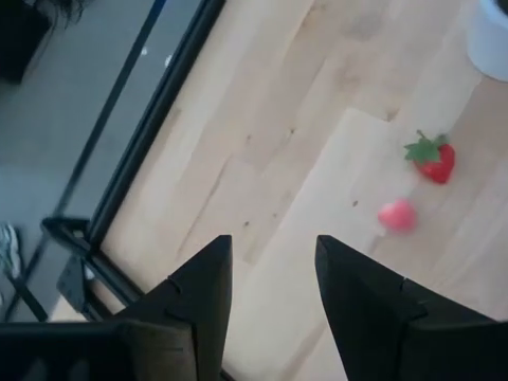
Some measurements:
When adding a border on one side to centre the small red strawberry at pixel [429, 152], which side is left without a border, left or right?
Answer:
left
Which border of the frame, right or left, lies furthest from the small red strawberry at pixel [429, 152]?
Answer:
left
